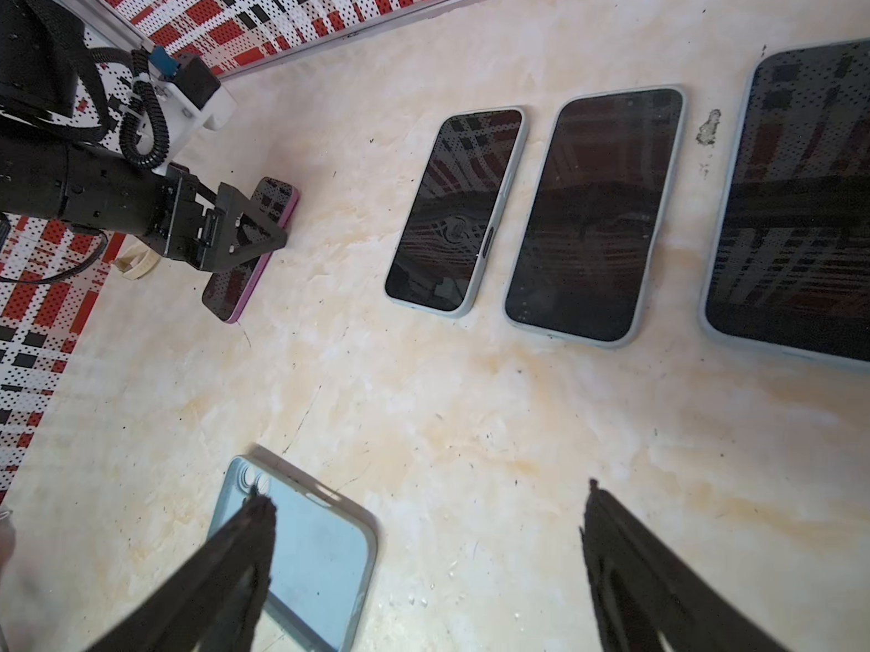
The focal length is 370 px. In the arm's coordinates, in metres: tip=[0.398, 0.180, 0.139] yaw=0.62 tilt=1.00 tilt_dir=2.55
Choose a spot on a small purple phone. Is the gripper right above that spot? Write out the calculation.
Small purple phone: at (230, 286)
Where the gripper would land: (538, 511)
Error right in the image ≈ -0.280 m
Error up in the image ≈ 0.190 m
Image right, in the arm's axes = (cos(yaw), sin(yaw)) = (cos(0.62), sin(0.62)) = (0.814, 0.581)
Image up, in the arm's axes = (-sin(yaw), cos(yaw)) = (-0.581, 0.814)
Move = error right * image right + error up * image up = -0.280 * (0.814, 0.581) + 0.190 * (-0.581, 0.814) = (-0.338, -0.008) m
Target = tip + move = (0.398, 0.180) + (-0.338, -0.008) = (0.060, 0.172) m
Length of the move = sqrt((-0.338)^2 + (-0.008)^2) = 0.338 m
Lined up (within 0.02 m)? 0.338 >= 0.02, so no
